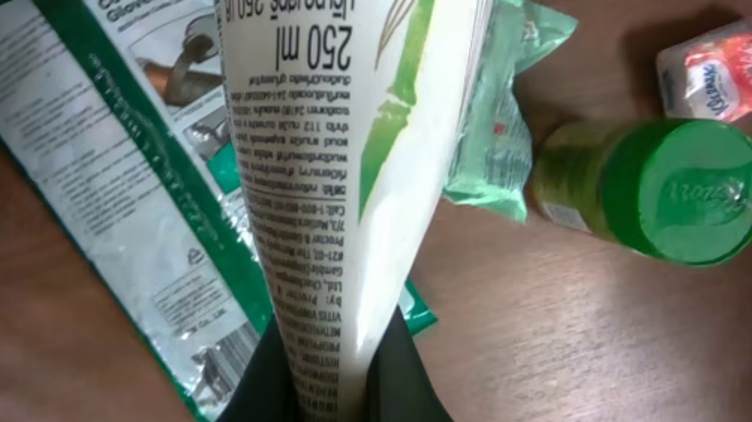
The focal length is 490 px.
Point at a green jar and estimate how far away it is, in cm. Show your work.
Pixel: (656, 184)
Edges: (650, 123), (650, 256)
Apparent size = 256 - 123 = 133 px
Actual size ≈ 6.0 cm
Distance from the camera = focal length * actual size / apparent size = 490 * 6.0 / 133 = 22.1 cm
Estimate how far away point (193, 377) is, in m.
0.25
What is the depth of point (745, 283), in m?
0.32
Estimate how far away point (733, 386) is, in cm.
31.8
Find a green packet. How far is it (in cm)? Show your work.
Pixel: (529, 29)
Edges: (484, 207), (538, 4)
Apparent size = sqrt((538 - 484)^2 + (207 - 4)^2) = 210 px
Actual size ≈ 10.9 cm
Distance from the camera = focal length * actual size / apparent size = 490 * 10.9 / 210 = 25.4 cm
